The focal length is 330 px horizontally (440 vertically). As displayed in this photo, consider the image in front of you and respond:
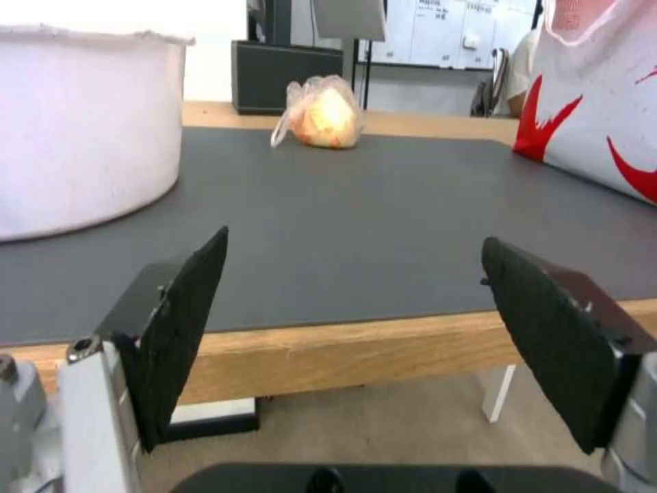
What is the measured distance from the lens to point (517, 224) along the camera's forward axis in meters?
0.30

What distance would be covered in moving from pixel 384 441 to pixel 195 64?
37.82 inches

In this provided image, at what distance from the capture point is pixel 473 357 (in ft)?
0.66

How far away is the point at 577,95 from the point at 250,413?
0.99 meters

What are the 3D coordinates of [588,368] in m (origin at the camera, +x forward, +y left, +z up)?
(0.081, -0.064, -0.022)

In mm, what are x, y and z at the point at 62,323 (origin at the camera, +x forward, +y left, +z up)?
(166, 134, -28)

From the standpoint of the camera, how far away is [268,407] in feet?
3.70

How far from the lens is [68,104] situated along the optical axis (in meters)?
0.19

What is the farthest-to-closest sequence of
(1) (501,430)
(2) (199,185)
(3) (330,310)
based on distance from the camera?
(1) (501,430) → (2) (199,185) → (3) (330,310)

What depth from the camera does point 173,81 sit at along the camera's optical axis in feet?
0.83

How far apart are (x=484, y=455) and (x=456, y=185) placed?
0.94 metres

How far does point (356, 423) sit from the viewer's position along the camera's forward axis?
1107mm

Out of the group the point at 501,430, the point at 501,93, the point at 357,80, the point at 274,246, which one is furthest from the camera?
the point at 357,80

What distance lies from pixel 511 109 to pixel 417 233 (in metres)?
2.02

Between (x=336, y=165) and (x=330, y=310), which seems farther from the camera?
(x=336, y=165)

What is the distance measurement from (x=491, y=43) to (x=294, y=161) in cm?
314.0

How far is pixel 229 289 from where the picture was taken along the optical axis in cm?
20.0

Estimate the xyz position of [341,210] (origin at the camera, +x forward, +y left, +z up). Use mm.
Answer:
(302, -11, 26)

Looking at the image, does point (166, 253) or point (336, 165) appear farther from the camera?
point (336, 165)

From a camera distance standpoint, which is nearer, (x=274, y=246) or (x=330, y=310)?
(x=330, y=310)

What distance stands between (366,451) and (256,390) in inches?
38.23

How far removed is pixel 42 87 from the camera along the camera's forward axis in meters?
0.18

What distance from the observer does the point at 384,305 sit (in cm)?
20.1
